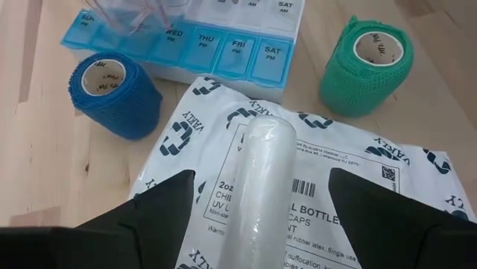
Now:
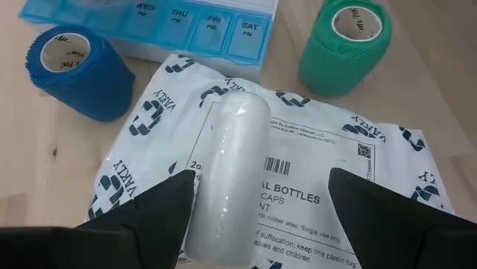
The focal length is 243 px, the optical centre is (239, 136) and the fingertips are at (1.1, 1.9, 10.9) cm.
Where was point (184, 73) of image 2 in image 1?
[211, 95]
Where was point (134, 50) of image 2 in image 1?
[164, 73]
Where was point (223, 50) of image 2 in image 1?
[247, 73]
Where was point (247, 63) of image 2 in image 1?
[271, 86]
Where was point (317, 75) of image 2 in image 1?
[339, 97]
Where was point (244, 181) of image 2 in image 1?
[271, 201]
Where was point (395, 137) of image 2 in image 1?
[419, 160]
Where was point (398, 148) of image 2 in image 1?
[423, 171]
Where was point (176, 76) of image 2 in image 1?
[203, 98]
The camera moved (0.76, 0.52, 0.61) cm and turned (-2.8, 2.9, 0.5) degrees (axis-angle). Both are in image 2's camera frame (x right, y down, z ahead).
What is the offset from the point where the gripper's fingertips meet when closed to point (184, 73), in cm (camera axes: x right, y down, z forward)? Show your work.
Match in image 1: (211, 95)
Lens distortion: small
Without the rotation = (211, 95) rotated by (2.8, -2.9, -0.5) degrees = (198, 83)
Parallax in x = 198 - 184 = 14 px
Pixels from centre = 198 - 239 = -41 px
Depth = (focal length * move right - pixels from centre * move ahead) / parallax = (243 * 0.76 - (-41) * 0.61) / 14 = (184.68 - (-25.01)) / 14 = 209.69 / 14 = 15.0 cm
Right of the camera = (x - centre x) * depth / focal length = (184 - 239) * 15.0 / 243 = -3.4 cm
Down from the camera = (y - centre y) * depth / focal length = (73 - 136) * 15.0 / 243 = -3.9 cm
Offset = (right, down, depth) - fingertips = (-3.4, -3.9, 15.0) - (1.1, 1.9, 10.9) = (-4.5, -5.8, 4.1) cm
Would closing now pinch that exact spot? no
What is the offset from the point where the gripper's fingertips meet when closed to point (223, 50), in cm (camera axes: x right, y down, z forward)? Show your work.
Match in image 1: (247, 73)
Lens distortion: small
Without the rotation = (247, 73) rotated by (2.8, -2.9, -0.5) degrees = (234, 60)
Parallax in x = 234 - 223 = 11 px
Pixels from centre = 234 - 239 = -5 px
Depth = (focal length * move right - pixels from centre * move ahead) / parallax = (243 * 0.76 - (-5) * 0.61) / 11 = (184.68 - (-3.05)) / 11 = 187.73 / 11 = 17.1 cm
Right of the camera = (x - centre x) * depth / focal length = (223 - 239) * 17.1 / 243 = -1.1 cm
Down from the camera = (y - centre y) * depth / focal length = (50 - 136) * 17.1 / 243 = -6.1 cm
Offset = (right, down, depth) - fingertips = (-1.1, -6.1, 17.1) - (1.1, 1.9, 10.9) = (-2.2, -8.0, 6.2) cm
Would closing now pinch that exact spot? no
